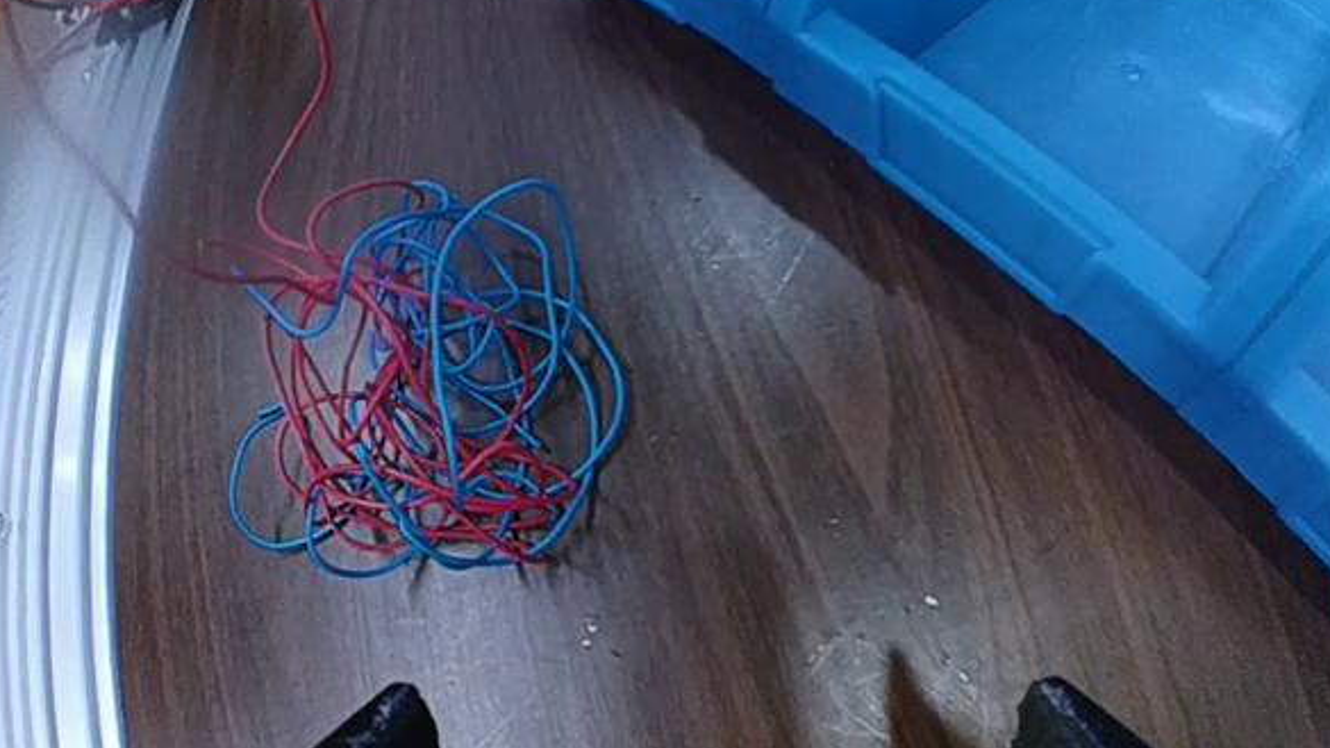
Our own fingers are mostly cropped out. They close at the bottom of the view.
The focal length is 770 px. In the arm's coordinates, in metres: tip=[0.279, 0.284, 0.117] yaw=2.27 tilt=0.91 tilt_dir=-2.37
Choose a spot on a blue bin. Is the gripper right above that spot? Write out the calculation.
Blue bin: pixel (1115, 17)
Spot straight below the gripper: (763, 720)
Offset right in the picture ~ 0.151 m
Offset up in the picture ~ 0.231 m
Picture right, in the arm's axes = (cos(yaw), sin(yaw)) = (cos(2.27), sin(2.27)) = (-0.644, 0.765)
Picture up, in the arm's axes = (-sin(yaw), cos(yaw)) = (-0.765, -0.644)
Move = offset right * picture right + offset up * picture up = 0.151 * (-0.644, 0.765) + 0.231 * (-0.765, -0.644) = (-0.274, -0.033) m
Goal = tip + move = (0.279, 0.284) + (-0.274, -0.033) = (0.005, 0.251) m
Length of the move = sqrt((-0.274)**2 + (-0.033)**2) = 0.276 m
Lined up (within 0.02 m)? 0.276 >= 0.02, so no
